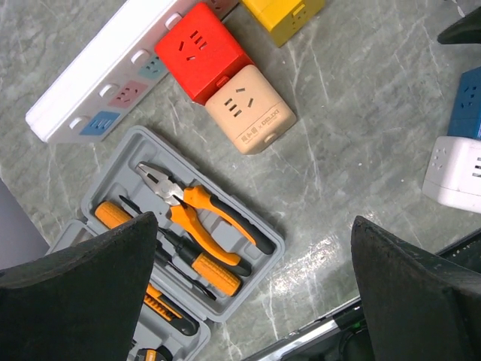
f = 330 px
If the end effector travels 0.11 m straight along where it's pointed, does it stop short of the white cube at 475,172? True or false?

false

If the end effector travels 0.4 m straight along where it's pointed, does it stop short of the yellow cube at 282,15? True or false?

false

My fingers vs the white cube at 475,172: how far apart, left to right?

right by 17.1 cm

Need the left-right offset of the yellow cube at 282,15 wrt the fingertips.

right by 1.7 cm

